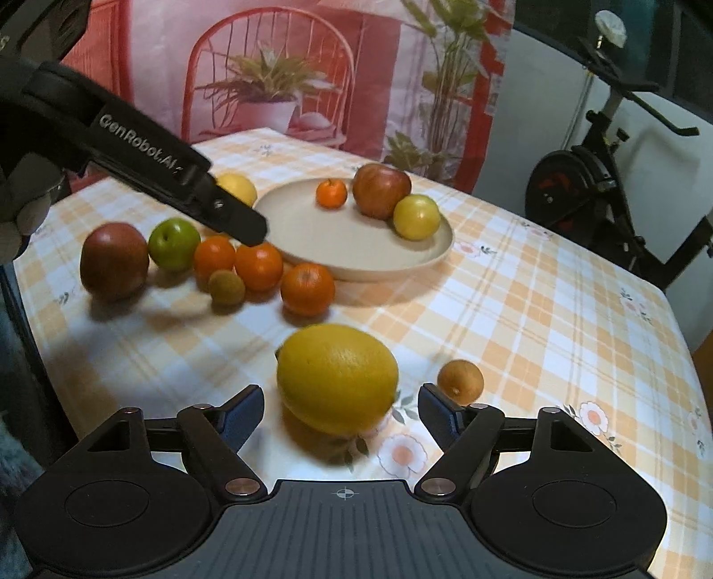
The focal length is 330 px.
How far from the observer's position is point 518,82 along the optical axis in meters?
1.043

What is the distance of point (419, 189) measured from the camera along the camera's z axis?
0.457 m

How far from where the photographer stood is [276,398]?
18.8cm

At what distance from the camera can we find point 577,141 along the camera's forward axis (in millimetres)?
1150

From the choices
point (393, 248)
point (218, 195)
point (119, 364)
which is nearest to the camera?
point (218, 195)

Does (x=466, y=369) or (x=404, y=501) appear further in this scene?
(x=466, y=369)

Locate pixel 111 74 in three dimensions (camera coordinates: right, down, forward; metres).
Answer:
(-0.509, -0.525, 0.455)

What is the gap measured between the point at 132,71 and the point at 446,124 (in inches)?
33.88

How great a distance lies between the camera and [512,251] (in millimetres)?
349

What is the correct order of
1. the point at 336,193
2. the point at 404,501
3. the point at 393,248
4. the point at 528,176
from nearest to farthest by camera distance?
the point at 404,501, the point at 393,248, the point at 336,193, the point at 528,176

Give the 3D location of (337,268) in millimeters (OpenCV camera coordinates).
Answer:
(-3, -31, 241)

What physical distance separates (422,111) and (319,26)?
38.3 cm

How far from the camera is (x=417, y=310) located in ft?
0.837

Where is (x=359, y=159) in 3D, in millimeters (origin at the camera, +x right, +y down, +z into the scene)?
(32, -262, 532)

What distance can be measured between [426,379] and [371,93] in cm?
80.5

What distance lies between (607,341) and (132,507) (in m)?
0.362

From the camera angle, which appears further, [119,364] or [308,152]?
[308,152]

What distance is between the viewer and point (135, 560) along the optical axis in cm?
3.2

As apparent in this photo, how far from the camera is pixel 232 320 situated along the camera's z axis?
0.754 feet

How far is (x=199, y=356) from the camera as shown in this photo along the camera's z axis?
0.204 meters

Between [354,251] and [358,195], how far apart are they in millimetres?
78

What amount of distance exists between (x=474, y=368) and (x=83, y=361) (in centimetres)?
26.3

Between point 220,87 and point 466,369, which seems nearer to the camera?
point 466,369
